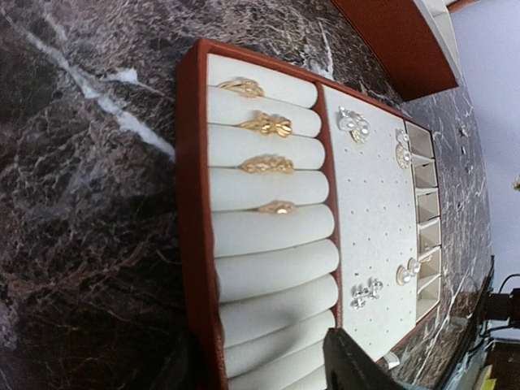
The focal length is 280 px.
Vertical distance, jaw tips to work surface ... 1.9 cm
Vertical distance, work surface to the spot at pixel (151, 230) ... 0.0 cm
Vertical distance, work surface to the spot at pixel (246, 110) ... 2.2 cm
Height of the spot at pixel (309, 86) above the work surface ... 2.3 cm
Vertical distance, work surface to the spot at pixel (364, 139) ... 2.3 cm
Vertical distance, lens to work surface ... 9.9 cm
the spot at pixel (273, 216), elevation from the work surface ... 2.3 cm
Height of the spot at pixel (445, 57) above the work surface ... 5.8 cm
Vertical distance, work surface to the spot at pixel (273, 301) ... 2.4 cm
